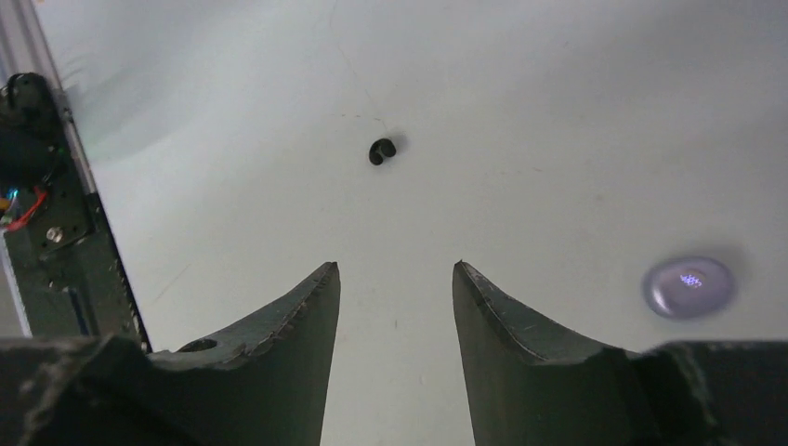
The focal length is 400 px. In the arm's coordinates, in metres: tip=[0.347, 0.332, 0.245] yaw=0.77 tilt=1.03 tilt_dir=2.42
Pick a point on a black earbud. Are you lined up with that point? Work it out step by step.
Black earbud: pixel (382, 150)
Going straight down, the gripper lands at: (426, 275)
Error right in the picture ≈ -0.039 m
Error up in the picture ≈ 0.116 m
Picture right, in the arm's axes = (cos(yaw), sin(yaw)) = (cos(0.77), sin(0.77)) = (0.718, 0.696)
Picture up, in the arm's axes = (-sin(yaw), cos(yaw)) = (-0.696, 0.718)
Move = error right × picture right + error up × picture up = -0.039 × (0.718, 0.696) + 0.116 × (-0.696, 0.718) = (-0.109, 0.056) m
New position = tip + move = (0.347, 0.332) + (-0.109, 0.056) = (0.238, 0.388) m
Distance to move = √((-0.109)² + 0.056²) = 0.123 m
Lined up (within 0.02 m)? 0.123 ≥ 0.02, so no
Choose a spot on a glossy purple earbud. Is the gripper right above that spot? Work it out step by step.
Glossy purple earbud: pixel (689, 287)
Going straight down, the gripper lands at: (426, 275)
Error right in the picture ≈ 0.209 m
Error up in the picture ≈ -0.010 m
Picture right, in the arm's axes = (cos(yaw), sin(yaw)) = (cos(0.77), sin(0.77)) = (0.718, 0.696)
Picture up, in the arm's axes = (-sin(yaw), cos(yaw)) = (-0.696, 0.718)
Move = error right × picture right + error up × picture up = 0.209 × (0.718, 0.696) + (-0.010) × (-0.696, 0.718) = (0.157, 0.138) m
New position = tip + move = (0.347, 0.332) + (0.157, 0.138) = (0.504, 0.470) m
Distance to move = √(0.157² + 0.138²) = 0.209 m
Lined up (within 0.02 m)? 0.209 ≥ 0.02, so no
